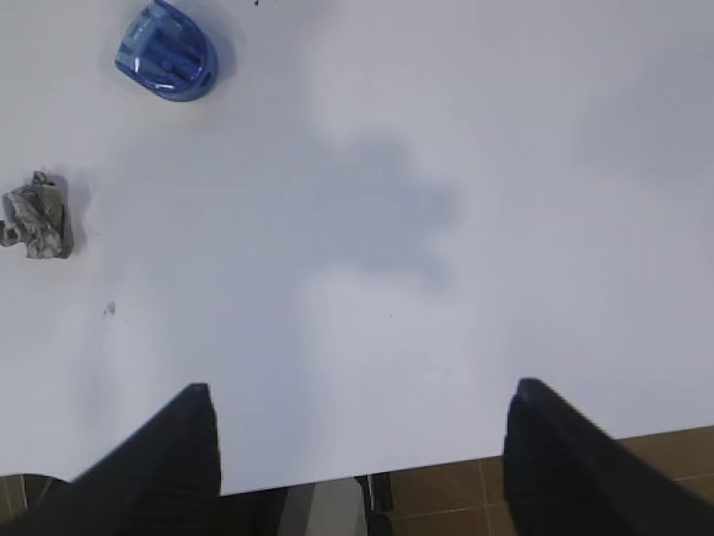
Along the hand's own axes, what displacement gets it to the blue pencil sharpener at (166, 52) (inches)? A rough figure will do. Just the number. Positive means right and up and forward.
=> -3, 2, 7
